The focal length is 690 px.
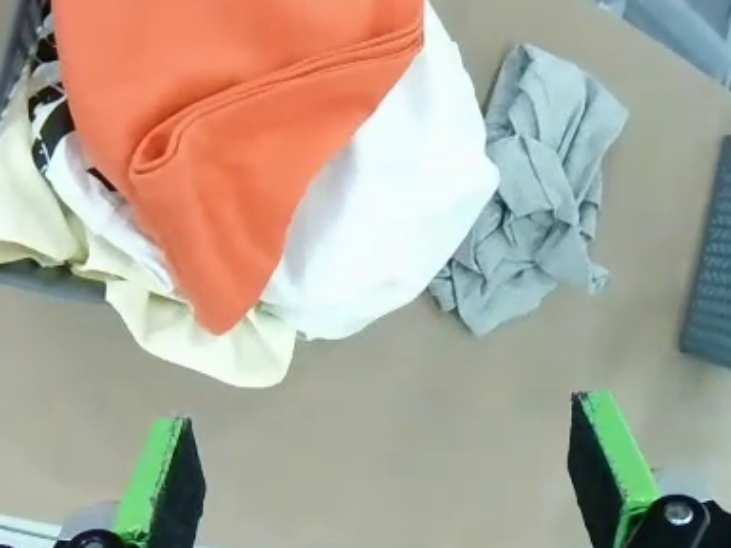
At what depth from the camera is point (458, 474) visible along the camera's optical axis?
2.152 ft

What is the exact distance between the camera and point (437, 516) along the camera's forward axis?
65.4 cm

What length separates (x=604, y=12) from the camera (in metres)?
0.661

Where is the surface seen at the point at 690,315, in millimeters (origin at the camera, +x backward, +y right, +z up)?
(-764, 388, -56)

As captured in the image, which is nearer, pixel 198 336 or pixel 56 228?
pixel 56 228

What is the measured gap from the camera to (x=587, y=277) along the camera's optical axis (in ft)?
1.934

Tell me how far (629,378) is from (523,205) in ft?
0.963

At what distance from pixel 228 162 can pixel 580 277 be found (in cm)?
37.3

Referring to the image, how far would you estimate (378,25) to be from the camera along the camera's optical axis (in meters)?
0.351

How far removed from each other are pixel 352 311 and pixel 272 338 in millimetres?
52

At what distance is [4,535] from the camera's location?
61.0 centimetres

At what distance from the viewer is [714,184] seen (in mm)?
768

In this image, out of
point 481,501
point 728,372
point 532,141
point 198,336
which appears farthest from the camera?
point 728,372

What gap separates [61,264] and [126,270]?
44mm

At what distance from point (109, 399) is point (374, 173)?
278mm

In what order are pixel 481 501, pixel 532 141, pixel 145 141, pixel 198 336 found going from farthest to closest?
pixel 481 501, pixel 532 141, pixel 198 336, pixel 145 141

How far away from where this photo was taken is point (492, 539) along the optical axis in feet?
2.266

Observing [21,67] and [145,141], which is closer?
[145,141]

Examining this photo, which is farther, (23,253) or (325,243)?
(325,243)

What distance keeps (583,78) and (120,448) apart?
1.735ft

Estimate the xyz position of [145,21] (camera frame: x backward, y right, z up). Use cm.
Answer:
(-30.7, -10.7, 12.1)

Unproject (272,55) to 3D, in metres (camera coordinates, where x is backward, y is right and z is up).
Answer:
(-0.332, -0.047, 0.109)

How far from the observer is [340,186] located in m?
0.389
